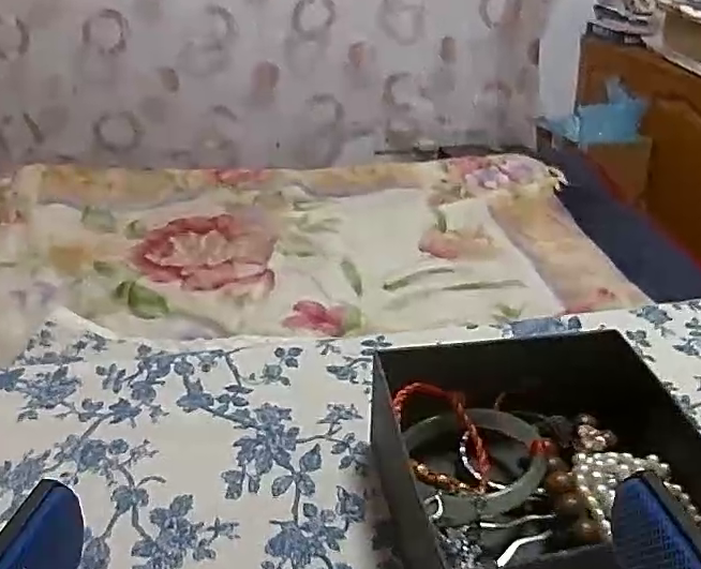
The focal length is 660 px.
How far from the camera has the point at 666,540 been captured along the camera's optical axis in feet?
0.288

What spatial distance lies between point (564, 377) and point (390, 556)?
0.415ft

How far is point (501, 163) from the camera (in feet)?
4.872

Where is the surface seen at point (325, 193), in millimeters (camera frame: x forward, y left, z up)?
(1341, 51, 186)

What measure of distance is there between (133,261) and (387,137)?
1306 mm

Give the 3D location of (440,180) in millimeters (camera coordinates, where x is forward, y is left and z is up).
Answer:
(1403, -193, 224)

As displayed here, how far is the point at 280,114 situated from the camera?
6.840 feet

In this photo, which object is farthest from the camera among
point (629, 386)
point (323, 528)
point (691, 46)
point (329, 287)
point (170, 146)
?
point (170, 146)

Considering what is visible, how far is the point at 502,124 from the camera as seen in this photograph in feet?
7.299

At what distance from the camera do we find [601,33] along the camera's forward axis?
6.844 feet

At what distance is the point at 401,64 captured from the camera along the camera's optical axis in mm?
2079

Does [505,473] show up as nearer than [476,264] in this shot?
Yes

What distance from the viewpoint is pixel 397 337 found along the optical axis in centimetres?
41.1

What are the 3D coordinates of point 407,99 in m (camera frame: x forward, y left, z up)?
(2.142, -0.192, 0.620)

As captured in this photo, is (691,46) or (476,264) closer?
(476,264)

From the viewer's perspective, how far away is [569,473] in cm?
27.7

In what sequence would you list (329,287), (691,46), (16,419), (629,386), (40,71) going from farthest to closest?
1. (40,71)
2. (691,46)
3. (329,287)
4. (16,419)
5. (629,386)

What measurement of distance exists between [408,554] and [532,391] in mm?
113

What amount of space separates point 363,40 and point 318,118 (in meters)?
0.299

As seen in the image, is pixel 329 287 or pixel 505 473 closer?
pixel 505 473

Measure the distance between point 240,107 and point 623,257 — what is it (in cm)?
135.0

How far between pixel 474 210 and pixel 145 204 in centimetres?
66.2

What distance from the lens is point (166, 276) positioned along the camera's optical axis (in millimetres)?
1043
